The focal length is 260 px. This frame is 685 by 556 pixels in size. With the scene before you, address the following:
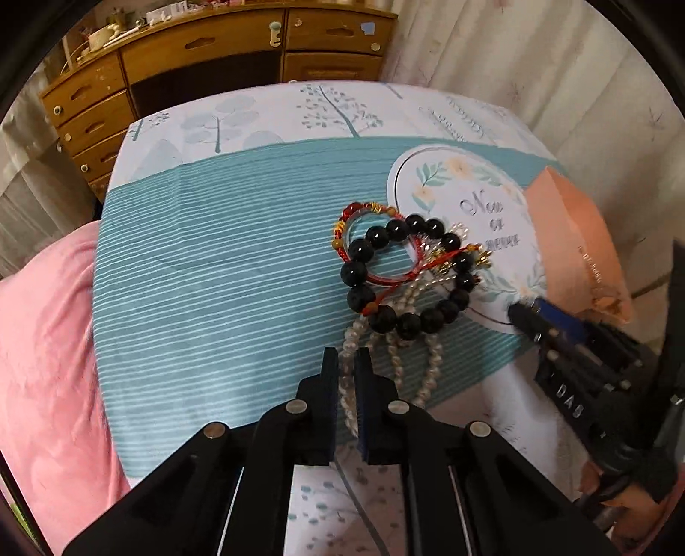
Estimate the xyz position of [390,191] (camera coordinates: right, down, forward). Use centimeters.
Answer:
(3.9, -7.9, 19.8)

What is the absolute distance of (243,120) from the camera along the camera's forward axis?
0.683ft

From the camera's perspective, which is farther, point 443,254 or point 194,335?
point 443,254

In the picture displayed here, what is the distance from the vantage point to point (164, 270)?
0.474 feet

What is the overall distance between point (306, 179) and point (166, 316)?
0.456 ft

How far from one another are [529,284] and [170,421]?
0.946ft

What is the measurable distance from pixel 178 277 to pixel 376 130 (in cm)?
22.2

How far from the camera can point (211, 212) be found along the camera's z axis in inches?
6.50

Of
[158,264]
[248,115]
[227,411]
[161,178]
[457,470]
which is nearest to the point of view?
[457,470]

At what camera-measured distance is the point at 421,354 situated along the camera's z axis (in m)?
0.15

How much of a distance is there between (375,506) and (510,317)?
16.0cm

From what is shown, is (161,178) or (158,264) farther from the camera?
(161,178)

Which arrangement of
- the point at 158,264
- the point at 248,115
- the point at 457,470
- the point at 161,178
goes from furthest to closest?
1. the point at 248,115
2. the point at 161,178
3. the point at 158,264
4. the point at 457,470

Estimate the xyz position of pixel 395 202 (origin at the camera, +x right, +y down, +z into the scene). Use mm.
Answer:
(42, -69, 195)

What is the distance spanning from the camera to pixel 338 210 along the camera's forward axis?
0.597ft

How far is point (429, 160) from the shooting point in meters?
0.23

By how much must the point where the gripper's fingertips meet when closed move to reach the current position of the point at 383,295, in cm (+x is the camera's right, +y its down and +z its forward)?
(2.6, -3.2, 3.0)

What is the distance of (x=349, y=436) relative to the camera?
130 millimetres

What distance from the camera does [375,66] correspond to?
65.2 centimetres

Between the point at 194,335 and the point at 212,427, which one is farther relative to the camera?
the point at 194,335

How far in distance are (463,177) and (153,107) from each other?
1.01 meters

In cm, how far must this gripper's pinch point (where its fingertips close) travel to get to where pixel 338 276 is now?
5.4

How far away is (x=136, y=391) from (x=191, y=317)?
0.201 ft

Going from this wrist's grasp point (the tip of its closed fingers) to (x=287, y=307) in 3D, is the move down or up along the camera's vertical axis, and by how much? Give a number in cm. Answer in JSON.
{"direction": "up", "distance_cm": 2.5}

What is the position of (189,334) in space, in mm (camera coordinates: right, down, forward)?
(-88, 25, 134)

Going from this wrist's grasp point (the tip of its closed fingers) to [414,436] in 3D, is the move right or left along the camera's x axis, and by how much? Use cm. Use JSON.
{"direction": "right", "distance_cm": 2.1}

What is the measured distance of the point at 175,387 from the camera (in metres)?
0.12
